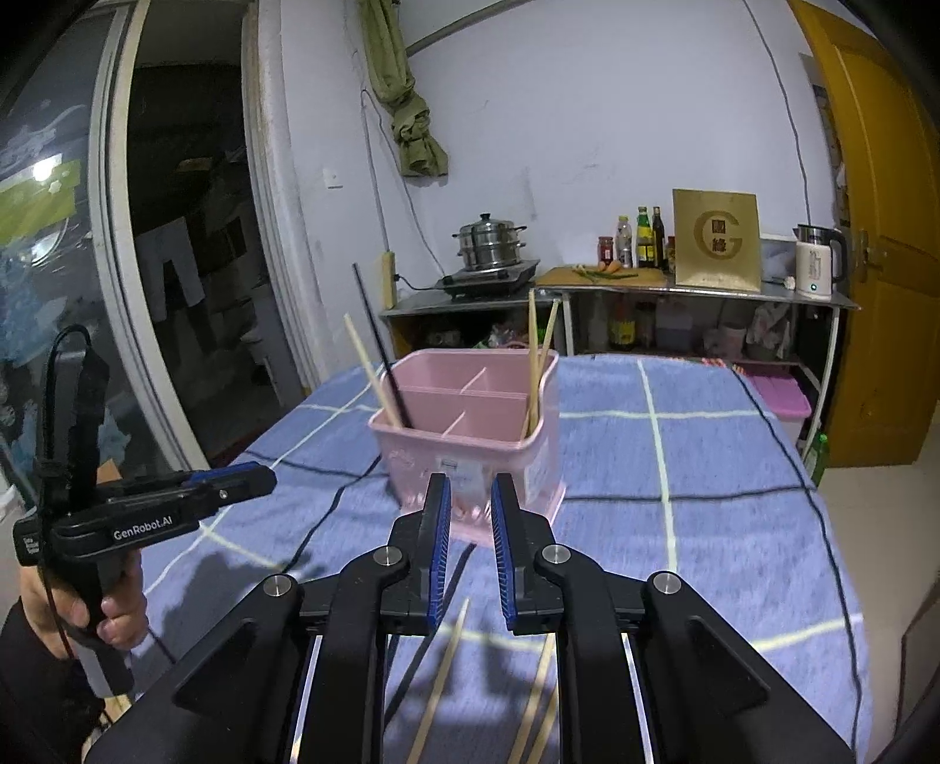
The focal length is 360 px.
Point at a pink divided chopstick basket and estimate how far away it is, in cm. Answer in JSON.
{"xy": [465, 399], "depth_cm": 29.6}
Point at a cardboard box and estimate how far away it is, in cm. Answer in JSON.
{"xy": [716, 224], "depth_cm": 79.3}
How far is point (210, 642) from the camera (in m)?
0.044
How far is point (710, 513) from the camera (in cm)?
25.6
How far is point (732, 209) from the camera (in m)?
0.743
